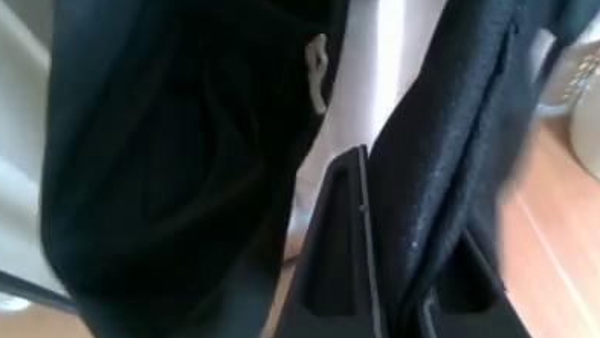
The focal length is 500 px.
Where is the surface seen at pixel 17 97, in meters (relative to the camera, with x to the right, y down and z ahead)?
(-0.352, -0.090, 0.653)

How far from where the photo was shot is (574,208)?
3.962ft

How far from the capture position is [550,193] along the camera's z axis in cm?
123.6

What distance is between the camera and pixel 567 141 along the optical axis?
1290mm

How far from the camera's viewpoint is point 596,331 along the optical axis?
1.074 metres

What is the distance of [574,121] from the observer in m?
1.238

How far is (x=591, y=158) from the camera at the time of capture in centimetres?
118.9

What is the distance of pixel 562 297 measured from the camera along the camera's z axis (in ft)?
3.673

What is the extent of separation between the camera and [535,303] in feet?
3.680

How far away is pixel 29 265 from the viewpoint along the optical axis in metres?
1.076
